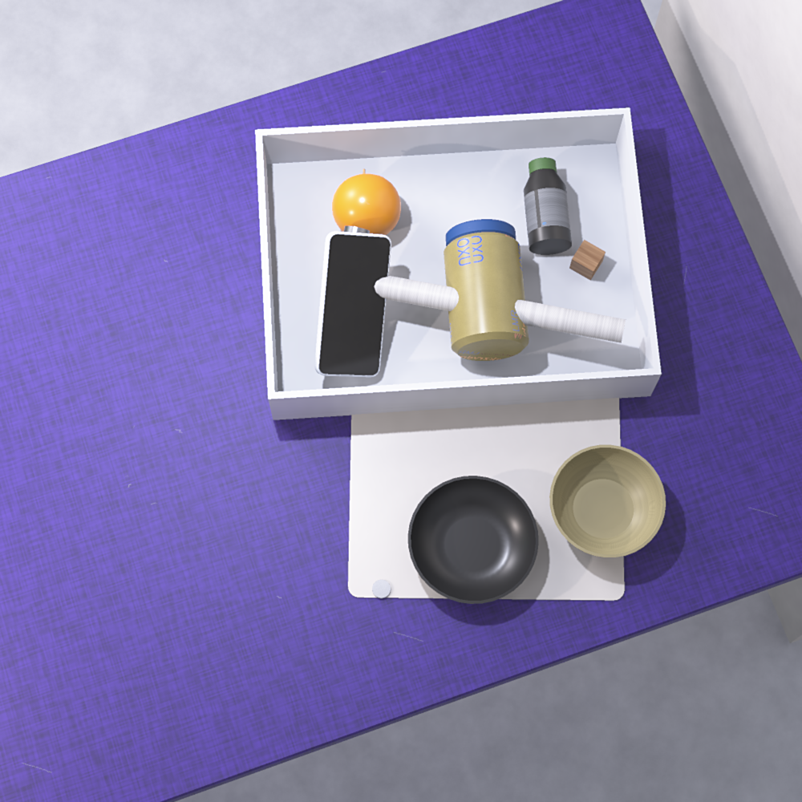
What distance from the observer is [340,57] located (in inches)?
107.05

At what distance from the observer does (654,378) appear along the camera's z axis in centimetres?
176.4

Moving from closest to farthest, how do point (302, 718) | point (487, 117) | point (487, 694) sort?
point (302, 718)
point (487, 117)
point (487, 694)

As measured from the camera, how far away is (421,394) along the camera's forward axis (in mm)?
1762

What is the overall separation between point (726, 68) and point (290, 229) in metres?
0.53

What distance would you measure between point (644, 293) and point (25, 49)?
1337mm

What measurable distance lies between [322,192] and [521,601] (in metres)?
0.50

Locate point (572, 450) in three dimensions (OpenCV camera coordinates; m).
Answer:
(0.179, 0.052, 1.805)

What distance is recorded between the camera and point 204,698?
1.73 m

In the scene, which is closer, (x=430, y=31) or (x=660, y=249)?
(x=660, y=249)

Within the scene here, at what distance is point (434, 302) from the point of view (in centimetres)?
178.6

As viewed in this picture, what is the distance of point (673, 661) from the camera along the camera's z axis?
2441 mm

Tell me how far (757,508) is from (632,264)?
29.1 cm

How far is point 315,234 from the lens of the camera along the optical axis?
73.75 inches

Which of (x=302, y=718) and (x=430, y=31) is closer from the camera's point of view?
(x=302, y=718)

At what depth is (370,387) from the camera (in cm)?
174.7

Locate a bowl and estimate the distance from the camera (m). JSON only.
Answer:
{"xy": [607, 500], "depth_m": 1.785}

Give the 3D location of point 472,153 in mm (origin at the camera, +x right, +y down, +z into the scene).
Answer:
(79, -273, 1903)

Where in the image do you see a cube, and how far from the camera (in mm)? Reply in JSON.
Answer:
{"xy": [587, 260], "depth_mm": 1838}
